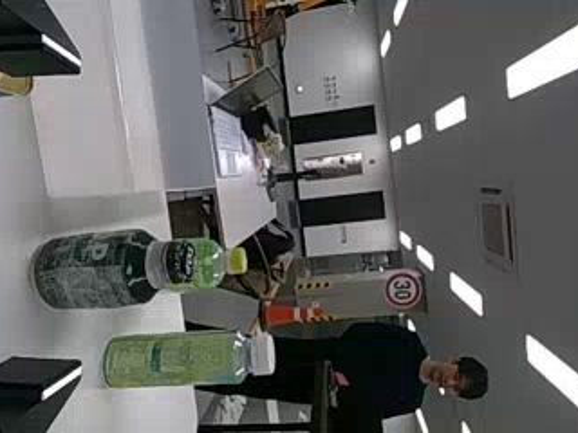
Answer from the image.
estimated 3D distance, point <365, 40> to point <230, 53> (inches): 124.5
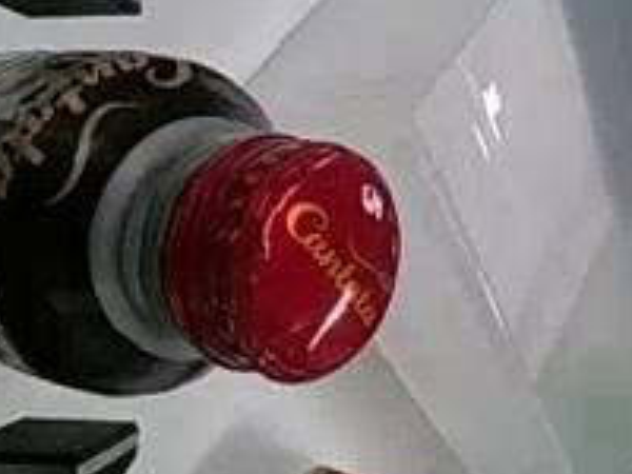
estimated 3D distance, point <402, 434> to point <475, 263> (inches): 7.0
